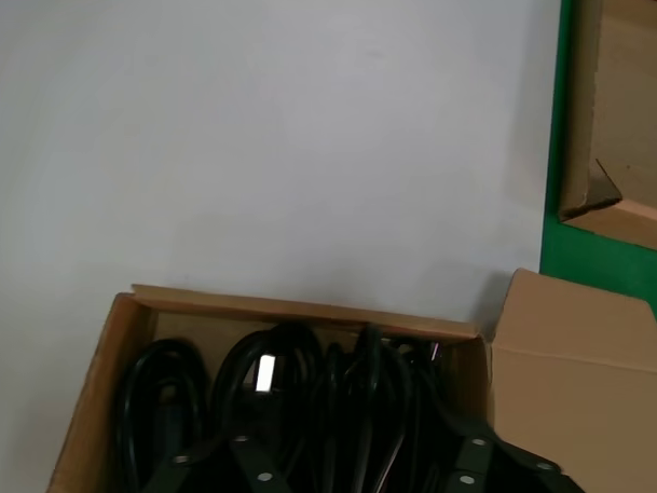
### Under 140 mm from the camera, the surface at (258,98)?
No.

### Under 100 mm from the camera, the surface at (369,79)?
No.

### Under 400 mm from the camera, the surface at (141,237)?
Yes.

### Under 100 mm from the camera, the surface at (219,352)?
No.

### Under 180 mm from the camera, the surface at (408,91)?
No.

